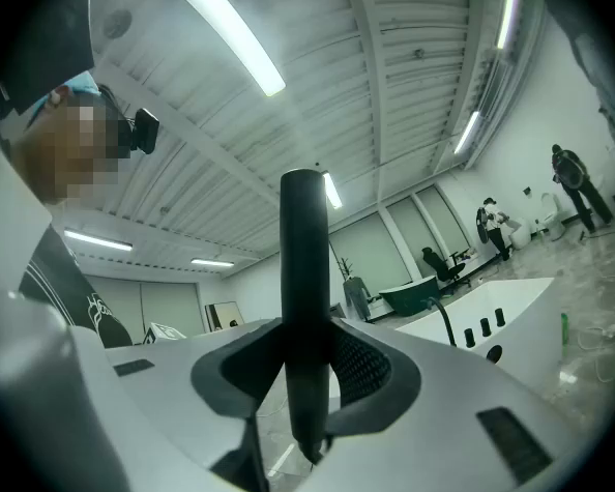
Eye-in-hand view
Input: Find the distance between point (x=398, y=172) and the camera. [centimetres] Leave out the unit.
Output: 300.0
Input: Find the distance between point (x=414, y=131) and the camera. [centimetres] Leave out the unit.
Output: 194.6
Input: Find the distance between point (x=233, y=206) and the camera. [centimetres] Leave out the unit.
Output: 238.2
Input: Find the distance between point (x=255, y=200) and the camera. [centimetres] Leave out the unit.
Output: 245.2
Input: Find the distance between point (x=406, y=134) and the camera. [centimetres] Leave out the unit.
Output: 199.3
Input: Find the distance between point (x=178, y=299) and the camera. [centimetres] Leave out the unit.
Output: 348.6
